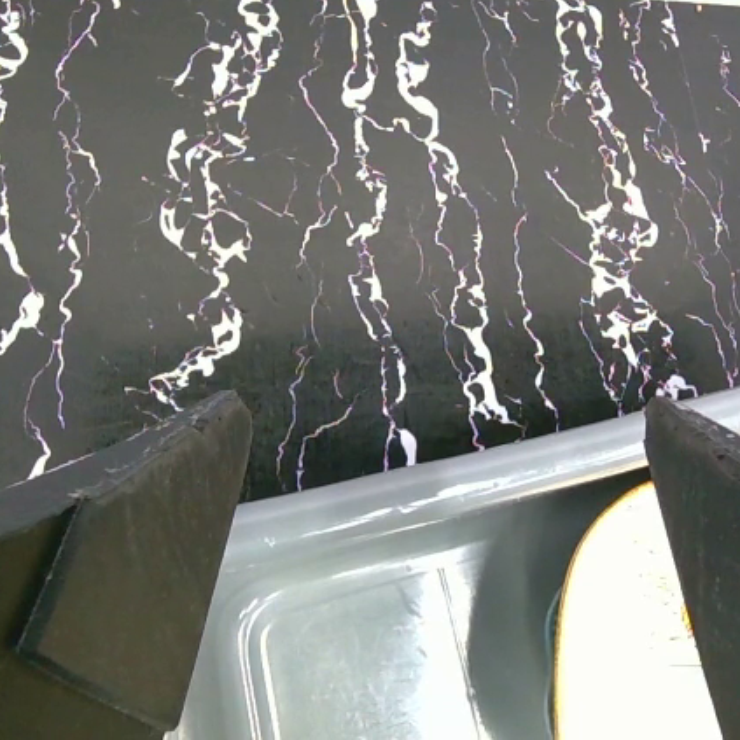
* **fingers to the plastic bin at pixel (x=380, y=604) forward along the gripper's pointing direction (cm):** 4.2
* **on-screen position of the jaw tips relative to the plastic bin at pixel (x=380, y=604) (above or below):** above
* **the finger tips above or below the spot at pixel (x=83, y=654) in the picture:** above
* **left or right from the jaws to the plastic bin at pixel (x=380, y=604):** left
